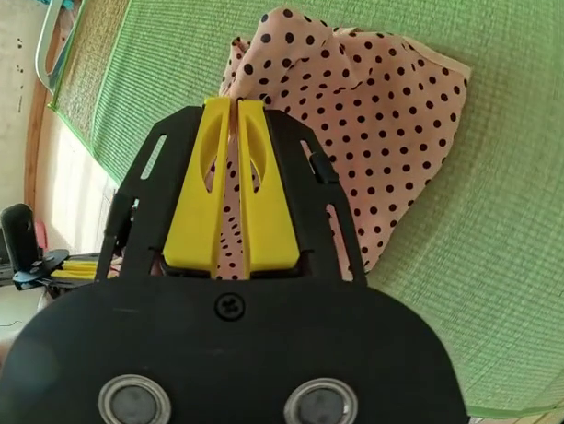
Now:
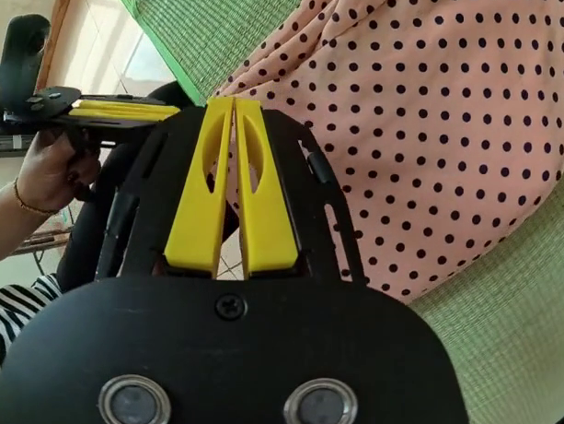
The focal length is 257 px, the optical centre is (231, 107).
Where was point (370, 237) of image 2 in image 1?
hidden
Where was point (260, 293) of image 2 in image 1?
on the gripper
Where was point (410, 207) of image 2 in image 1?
hidden
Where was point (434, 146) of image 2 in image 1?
hidden
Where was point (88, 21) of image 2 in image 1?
[62, 143]
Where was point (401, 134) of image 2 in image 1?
hidden
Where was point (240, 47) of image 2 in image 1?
hidden
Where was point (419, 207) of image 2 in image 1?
hidden
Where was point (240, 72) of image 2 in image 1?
hidden
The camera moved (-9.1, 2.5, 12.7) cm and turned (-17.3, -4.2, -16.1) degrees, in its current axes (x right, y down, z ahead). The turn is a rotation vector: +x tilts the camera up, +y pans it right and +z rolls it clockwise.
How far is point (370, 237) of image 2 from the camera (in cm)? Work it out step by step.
Match in image 1: hidden, so can't triangulate
Depth by eye ≈ 17.0 cm
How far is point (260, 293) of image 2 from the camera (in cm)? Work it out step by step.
Match in image 1: it moves with the camera, so can't triangulate
Depth by eye ≈ 4.7 cm
